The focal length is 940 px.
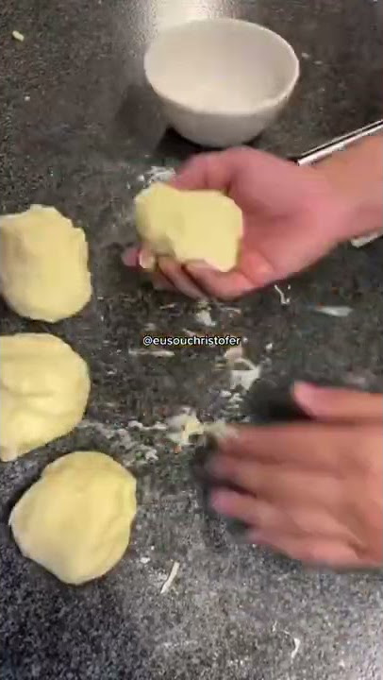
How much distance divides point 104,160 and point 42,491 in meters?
0.41

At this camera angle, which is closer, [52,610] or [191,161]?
[52,610]

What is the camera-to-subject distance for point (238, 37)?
1.11 meters

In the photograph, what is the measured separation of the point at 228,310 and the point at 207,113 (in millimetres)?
215

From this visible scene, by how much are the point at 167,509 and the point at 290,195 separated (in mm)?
335

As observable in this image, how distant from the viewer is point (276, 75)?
110 centimetres

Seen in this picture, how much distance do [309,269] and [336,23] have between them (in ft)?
1.35

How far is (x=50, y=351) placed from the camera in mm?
913

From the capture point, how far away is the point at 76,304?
96 centimetres

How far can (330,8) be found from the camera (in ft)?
4.13

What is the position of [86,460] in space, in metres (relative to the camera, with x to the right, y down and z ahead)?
(-0.10, 0.11, 0.88)

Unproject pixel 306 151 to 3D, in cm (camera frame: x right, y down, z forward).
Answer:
(13, -22, 109)

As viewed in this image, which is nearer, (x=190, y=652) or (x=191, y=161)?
(x=190, y=652)

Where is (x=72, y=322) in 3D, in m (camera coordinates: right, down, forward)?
(-0.12, -0.02, 0.96)

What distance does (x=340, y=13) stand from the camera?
4.11 feet

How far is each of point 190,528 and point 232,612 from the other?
85 mm

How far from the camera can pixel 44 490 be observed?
0.85 meters

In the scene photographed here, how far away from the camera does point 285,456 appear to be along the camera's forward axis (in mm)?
836

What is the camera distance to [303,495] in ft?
2.67

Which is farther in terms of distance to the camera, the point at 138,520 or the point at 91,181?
the point at 91,181

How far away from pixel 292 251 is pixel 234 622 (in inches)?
14.4
